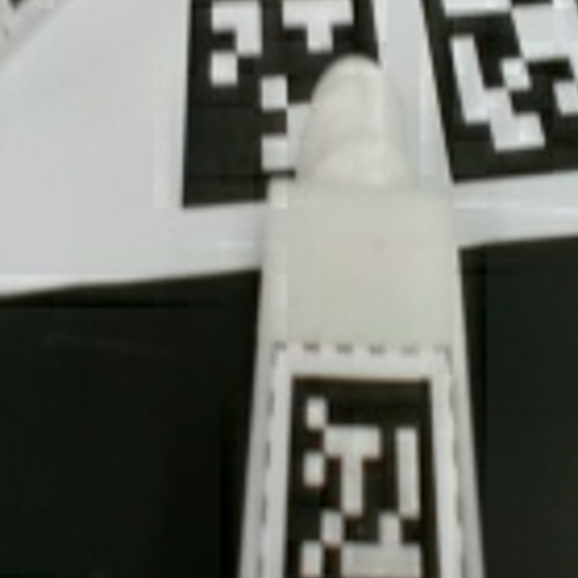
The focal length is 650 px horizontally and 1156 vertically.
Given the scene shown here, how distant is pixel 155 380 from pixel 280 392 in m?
0.045

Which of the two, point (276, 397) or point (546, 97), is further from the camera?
point (546, 97)

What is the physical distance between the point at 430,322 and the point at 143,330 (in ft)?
0.207

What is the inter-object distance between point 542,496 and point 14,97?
5.02 inches

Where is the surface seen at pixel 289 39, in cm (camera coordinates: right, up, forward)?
(0.0, 3.6, 16.8)

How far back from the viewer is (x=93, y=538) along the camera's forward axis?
0.117 meters

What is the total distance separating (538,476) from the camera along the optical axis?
118 millimetres

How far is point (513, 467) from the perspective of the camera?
0.389 feet

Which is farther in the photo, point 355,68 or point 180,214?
point 180,214

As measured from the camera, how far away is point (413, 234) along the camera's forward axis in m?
0.101

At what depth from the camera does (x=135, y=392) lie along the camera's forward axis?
12.9 centimetres

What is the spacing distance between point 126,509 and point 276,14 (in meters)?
0.085

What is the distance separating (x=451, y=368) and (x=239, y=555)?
0.044 meters

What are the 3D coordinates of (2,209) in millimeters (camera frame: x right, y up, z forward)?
(-61, 9, 148)

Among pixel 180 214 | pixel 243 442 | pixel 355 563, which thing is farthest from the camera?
pixel 180 214

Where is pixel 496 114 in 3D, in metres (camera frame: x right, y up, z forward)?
(0.050, 0.024, 0.155)

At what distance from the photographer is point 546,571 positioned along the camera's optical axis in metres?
0.111

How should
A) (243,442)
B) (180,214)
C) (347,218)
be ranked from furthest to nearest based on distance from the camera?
(180,214)
(243,442)
(347,218)

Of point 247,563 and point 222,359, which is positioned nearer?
point 247,563

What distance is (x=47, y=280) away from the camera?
140mm

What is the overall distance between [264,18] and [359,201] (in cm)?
7.6

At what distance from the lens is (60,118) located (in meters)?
0.158

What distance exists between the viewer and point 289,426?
90mm
